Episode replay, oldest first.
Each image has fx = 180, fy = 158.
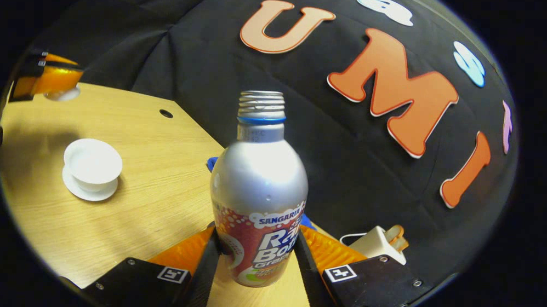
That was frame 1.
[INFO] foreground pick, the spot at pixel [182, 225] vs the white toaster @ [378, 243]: the spot at pixel [182, 225]
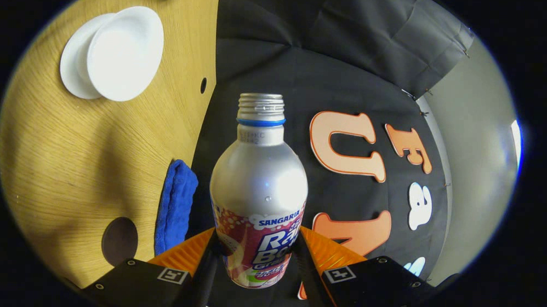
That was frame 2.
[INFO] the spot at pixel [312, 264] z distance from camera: 3.1 in
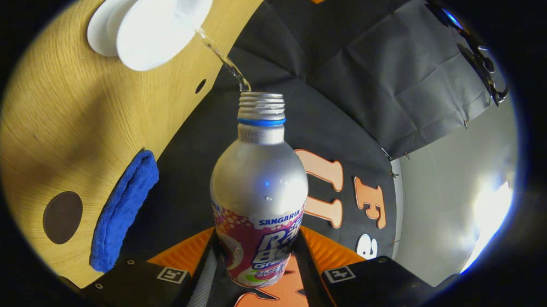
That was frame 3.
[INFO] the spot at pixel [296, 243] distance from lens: 4.4 in
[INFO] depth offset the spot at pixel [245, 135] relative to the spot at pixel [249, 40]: -20.8 in
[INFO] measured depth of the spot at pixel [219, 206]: 3.3 in
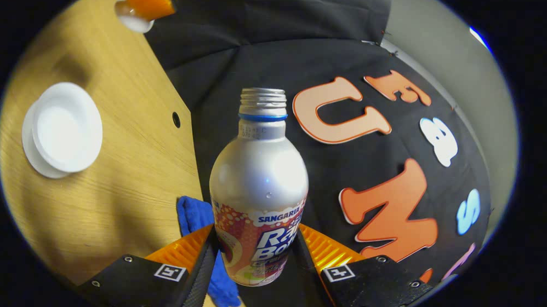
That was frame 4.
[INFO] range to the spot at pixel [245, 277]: 4.3 in
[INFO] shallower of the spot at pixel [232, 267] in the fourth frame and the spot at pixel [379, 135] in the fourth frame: the spot at pixel [232, 267] in the fourth frame
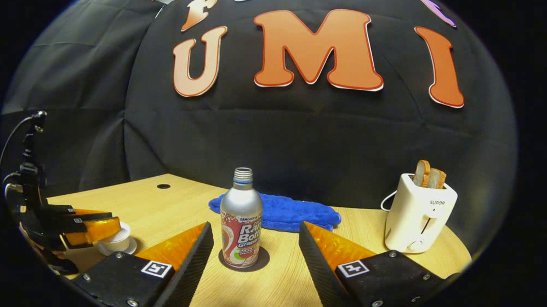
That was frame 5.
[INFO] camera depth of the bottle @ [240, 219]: 8.2 in
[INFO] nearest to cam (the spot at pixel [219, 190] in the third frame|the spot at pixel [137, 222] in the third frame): the spot at pixel [219, 190] in the third frame
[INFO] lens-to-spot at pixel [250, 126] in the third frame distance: 3.3 in
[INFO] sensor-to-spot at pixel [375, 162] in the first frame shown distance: 16.2 in
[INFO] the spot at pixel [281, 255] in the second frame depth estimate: 4.0 in
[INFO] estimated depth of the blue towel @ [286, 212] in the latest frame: 16.1 in
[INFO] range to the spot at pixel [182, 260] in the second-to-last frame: 2.9 in
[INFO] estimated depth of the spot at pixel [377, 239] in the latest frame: 12.4 in
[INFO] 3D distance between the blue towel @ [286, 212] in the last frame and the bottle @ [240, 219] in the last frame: 8.8 in
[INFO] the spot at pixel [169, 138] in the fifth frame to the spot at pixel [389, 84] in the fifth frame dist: 34.2 in
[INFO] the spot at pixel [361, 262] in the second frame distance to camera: 2.7 in
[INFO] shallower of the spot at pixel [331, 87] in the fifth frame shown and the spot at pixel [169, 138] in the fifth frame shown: the spot at pixel [331, 87] in the fifth frame shown
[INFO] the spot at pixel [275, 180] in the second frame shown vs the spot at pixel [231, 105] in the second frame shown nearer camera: the spot at pixel [275, 180] in the second frame shown
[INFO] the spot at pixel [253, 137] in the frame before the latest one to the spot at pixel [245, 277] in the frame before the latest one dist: 4.9 in
